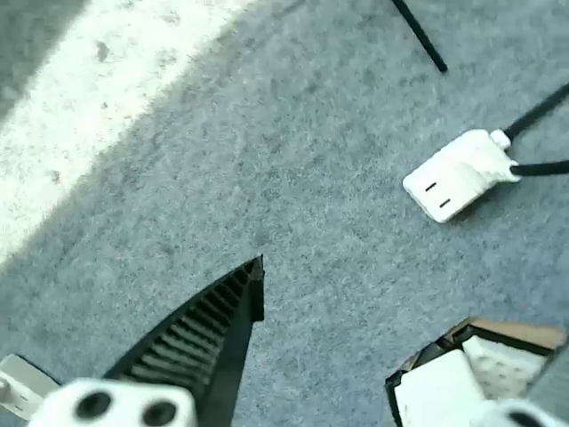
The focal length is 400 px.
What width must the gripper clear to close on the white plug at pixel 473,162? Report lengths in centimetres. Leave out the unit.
3.2
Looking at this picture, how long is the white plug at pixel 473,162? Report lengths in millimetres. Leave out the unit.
59
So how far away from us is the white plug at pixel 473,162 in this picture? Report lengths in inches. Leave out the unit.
8.2
